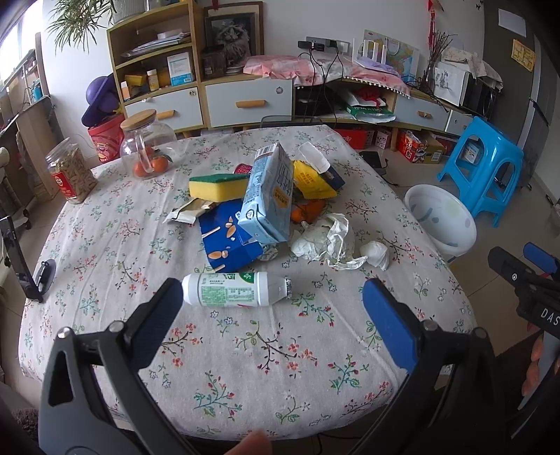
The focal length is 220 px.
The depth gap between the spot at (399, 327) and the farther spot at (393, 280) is 0.168 m.
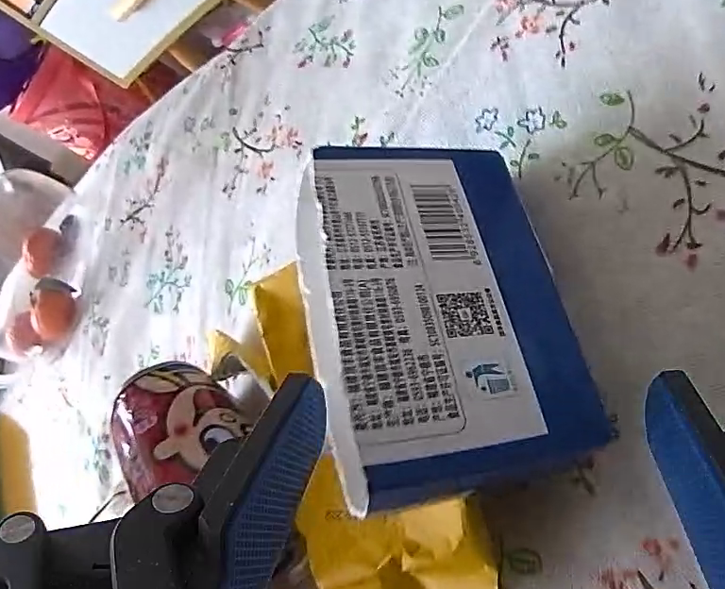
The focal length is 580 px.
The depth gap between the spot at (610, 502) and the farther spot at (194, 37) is 0.756 m.
